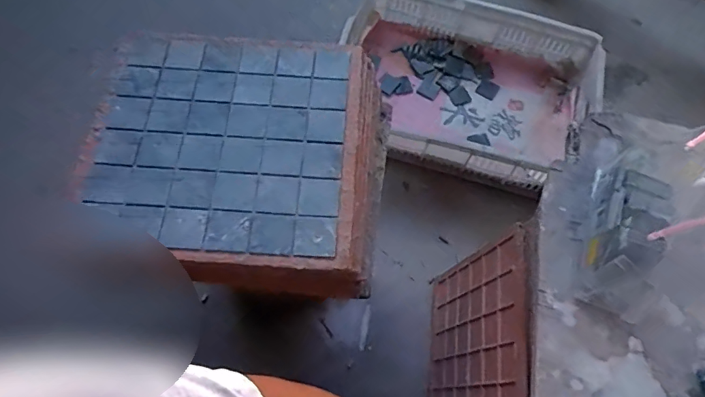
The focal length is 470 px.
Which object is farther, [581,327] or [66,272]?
[66,272]

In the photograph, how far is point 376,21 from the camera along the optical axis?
120.3 centimetres

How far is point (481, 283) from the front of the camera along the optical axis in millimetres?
792

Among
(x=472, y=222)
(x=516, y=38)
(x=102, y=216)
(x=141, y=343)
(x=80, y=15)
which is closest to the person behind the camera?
(x=102, y=216)

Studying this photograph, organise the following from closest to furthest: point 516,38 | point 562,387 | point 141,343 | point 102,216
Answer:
point 562,387, point 102,216, point 141,343, point 516,38

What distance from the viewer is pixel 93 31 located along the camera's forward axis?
1.512 m

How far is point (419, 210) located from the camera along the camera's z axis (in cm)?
109.2

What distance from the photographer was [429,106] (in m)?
1.189

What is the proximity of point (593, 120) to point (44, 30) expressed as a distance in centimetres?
151.6

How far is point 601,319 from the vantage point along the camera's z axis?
0.510 m

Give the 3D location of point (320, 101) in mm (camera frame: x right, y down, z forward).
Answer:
(-44, -132, 641)

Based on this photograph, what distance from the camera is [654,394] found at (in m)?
0.472

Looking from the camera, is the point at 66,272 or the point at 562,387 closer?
the point at 562,387

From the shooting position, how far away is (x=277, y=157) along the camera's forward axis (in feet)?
1.976

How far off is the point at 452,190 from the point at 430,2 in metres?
0.467

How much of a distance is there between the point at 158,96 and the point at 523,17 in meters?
0.905

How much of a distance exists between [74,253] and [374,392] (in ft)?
1.993

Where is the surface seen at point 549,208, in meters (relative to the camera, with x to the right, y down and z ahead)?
(0.236, 0.012, 0.562)

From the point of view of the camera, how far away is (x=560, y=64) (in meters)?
1.217

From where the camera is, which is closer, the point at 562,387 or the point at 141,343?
the point at 562,387

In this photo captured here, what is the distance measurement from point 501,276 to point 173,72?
561 mm

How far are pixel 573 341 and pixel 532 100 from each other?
851 mm

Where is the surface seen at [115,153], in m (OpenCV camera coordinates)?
(-0.295, -0.056, 0.583)
